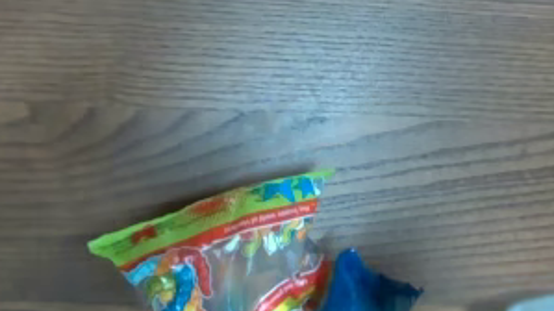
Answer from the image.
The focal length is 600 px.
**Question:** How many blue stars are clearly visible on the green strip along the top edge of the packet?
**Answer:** Two

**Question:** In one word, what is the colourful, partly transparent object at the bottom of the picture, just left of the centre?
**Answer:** Bag

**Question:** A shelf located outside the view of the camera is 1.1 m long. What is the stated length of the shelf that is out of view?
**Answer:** 1.1 m

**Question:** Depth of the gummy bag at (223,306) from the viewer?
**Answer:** Around 33.5 centimeters.

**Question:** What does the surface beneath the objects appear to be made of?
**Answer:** Wood

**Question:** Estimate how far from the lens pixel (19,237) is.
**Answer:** Around 37.2 centimeters.

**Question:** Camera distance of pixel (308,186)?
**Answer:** Around 35.7 centimeters.

